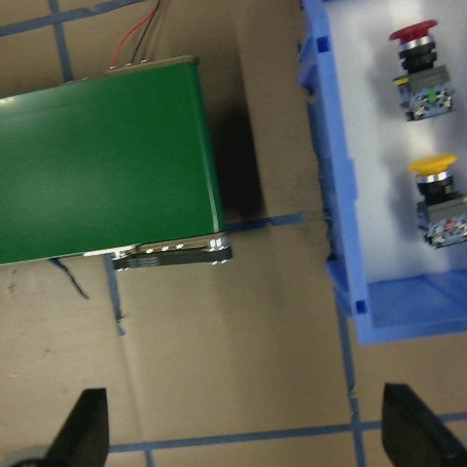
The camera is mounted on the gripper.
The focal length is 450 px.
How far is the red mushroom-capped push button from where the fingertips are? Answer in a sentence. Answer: The red mushroom-capped push button lies roughly 34.5 cm from the fingertips.
